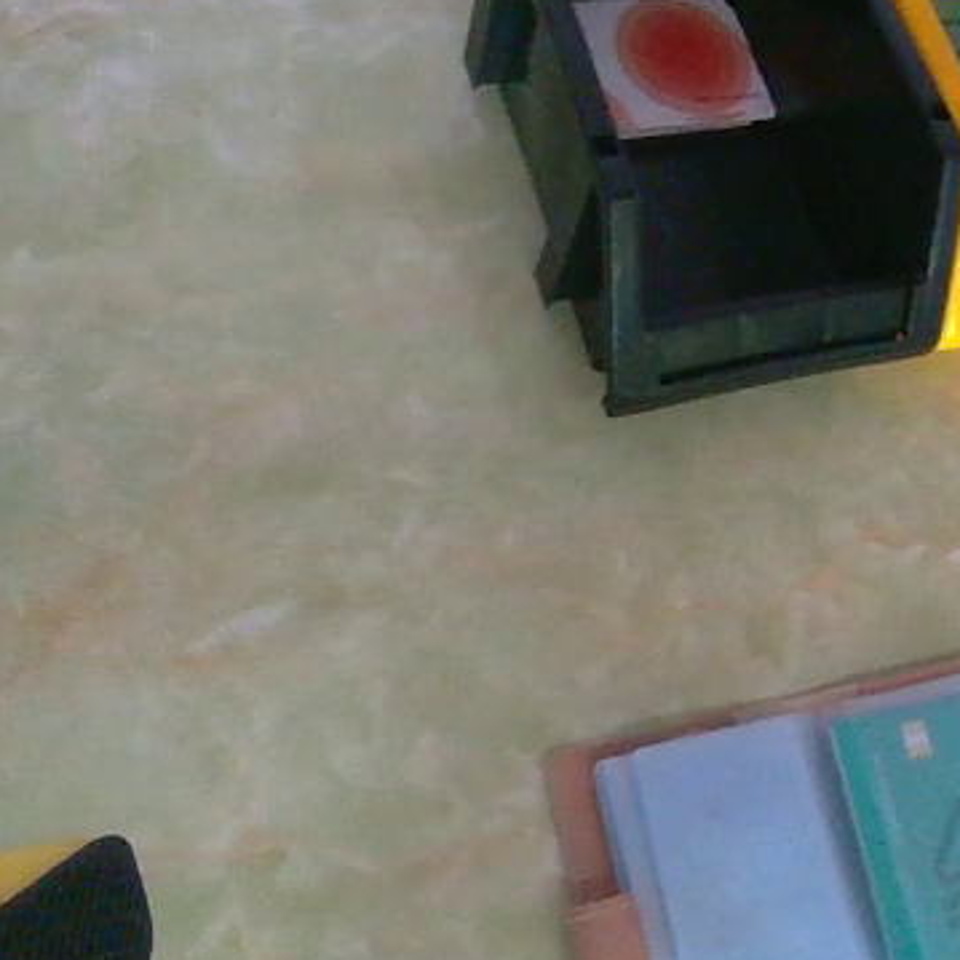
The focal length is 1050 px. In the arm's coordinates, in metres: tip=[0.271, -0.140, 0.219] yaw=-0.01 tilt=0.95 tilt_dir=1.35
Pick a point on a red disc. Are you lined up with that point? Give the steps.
Red disc: pixel (675, 62)
Spot straight below the gripper: (436, 914)
Offset right in the picture ≈ 0.059 m
Offset up in the picture ≈ 0.294 m
Picture right, in the arm's axes = (cos(yaw), sin(yaw)) = (cos(-0.01), sin(-0.01)) = (1.000, -0.010)
Picture up, in the arm's axes = (-sin(yaw), cos(yaw)) = (0.010, 1.000)
Move = offset right × picture right + offset up × picture up = 0.059 × (1.000, -0.010) + 0.294 × (0.010, 1.000) = (0.062, 0.293) m
Goal = tip + move = (0.271, -0.140) + (0.062, 0.293) = (0.333, 0.153) m
Distance to move = √(0.062² + 0.293²) = 0.299 m
Lined up (within 0.02 m)? 0.299 ≥ 0.02, so no
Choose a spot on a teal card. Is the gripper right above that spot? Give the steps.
Teal card: pixel (953, 857)
Spot straight below the gripper: (436, 914)
Offset right in the picture ≈ 0.149 m
Offset up in the picture ≈ 0.018 m
Picture right, in the arm's axes = (cos(yaw), sin(yaw)) = (cos(-0.01), sin(-0.01)) = (1.000, -0.010)
Picture up, in the arm's axes = (-sin(yaw), cos(yaw)) = (0.010, 1.000)
Move = offset right × picture right + offset up × picture up = 0.149 × (1.000, -0.010) + 0.018 × (0.010, 1.000) = (0.149, 0.017) m
Goal = tip + move = (0.271, -0.140) + (0.149, 0.017) = (0.420, -0.123) m
Distance to move = √(0.149² + 0.017²) = 0.150 m
Lined up (within 0.02 m)? 0.150 ≥ 0.02, so no
